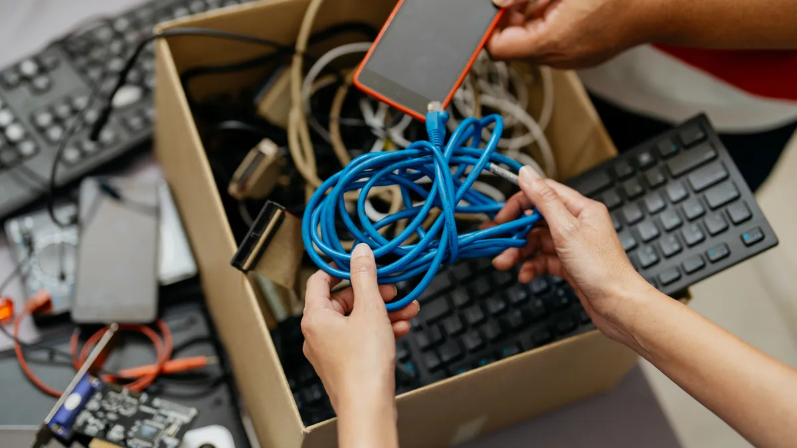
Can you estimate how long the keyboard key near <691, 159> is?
0.04 m
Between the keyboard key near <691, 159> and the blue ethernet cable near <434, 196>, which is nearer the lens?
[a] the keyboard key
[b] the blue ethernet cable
b
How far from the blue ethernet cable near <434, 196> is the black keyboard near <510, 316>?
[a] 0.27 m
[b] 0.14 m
b
